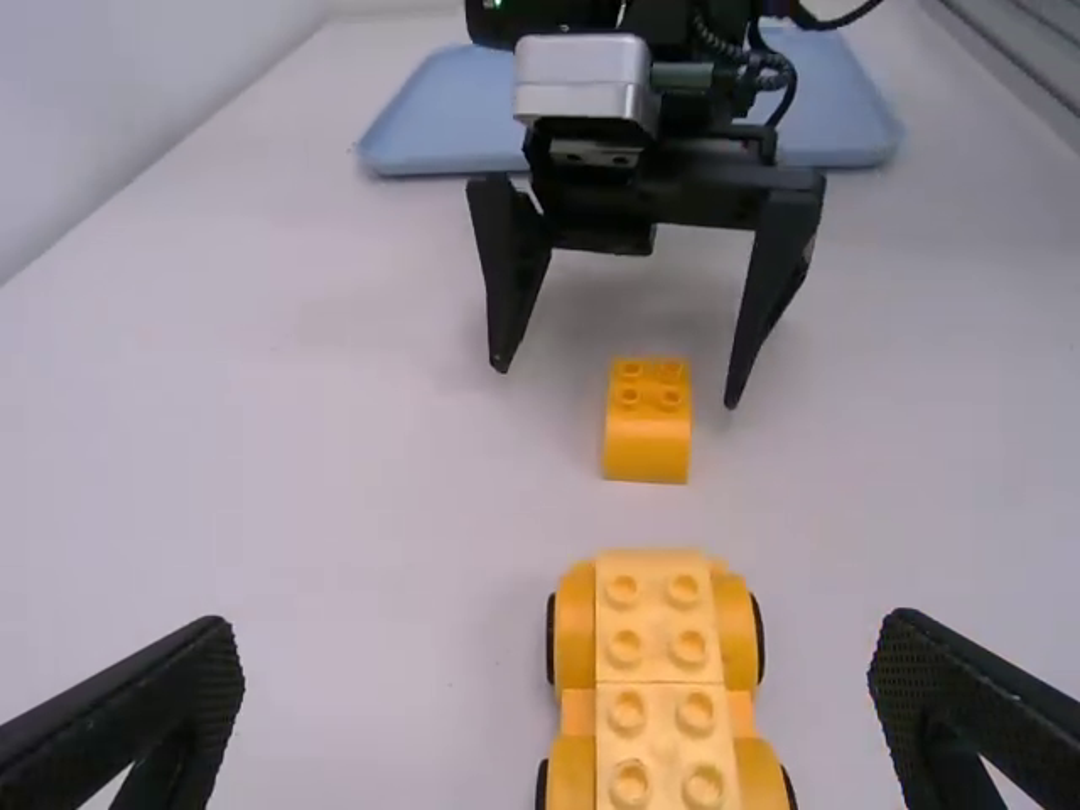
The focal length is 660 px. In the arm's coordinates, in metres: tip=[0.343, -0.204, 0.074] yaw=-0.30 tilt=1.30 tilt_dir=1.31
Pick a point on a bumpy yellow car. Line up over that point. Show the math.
Bumpy yellow car: at (658, 677)
Spot straight below the gripper: below the picture
Gap right in the picture ≈ 0.016 m
Gap up in the picture ≈ 0.030 m
Picture right, in the arm's axes = (cos(yaw), sin(yaw)) = (cos(-0.30), sin(-0.30)) = (0.955, -0.296)
Picture up, in the arm's axes = (-sin(yaw), cos(yaw)) = (0.296, 0.955)
Move = gap right · picture right + gap up · picture up = 0.016 · (0.955, -0.296) + 0.030 · (0.296, 0.955) = (0.024, 0.024) m
Goal = tip + move = (0.343, -0.204) + (0.024, 0.024) = (0.367, -0.180) m
Length of the move = √(0.024² + 0.024²) = 0.034 m
Lined up before the move (within 0.02 m)? 0.034 ≥ 0.02, so no
